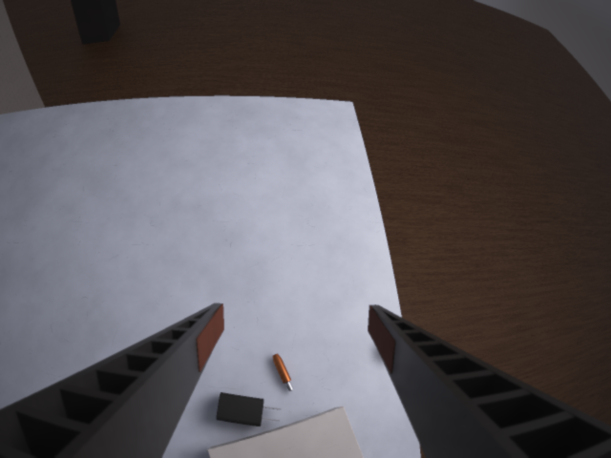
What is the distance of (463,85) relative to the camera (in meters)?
2.345

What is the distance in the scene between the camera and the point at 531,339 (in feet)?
4.473

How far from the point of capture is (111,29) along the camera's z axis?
6.757ft

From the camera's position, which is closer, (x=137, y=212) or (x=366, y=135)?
(x=137, y=212)

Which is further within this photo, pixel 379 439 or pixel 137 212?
pixel 137 212

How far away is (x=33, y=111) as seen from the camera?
0.511m

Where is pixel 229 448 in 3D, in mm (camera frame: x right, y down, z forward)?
(-71, 209, 282)

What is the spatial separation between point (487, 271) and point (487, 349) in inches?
15.18

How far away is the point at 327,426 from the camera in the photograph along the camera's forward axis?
1.006ft

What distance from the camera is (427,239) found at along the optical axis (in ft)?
5.099

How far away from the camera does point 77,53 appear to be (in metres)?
1.976

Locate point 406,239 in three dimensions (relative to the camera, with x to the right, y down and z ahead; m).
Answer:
(0.456, 0.045, 1.539)

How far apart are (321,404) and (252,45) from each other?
7.810ft

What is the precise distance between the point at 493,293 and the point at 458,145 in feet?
3.088

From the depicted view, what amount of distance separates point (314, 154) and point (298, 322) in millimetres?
265

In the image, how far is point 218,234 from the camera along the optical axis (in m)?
0.440
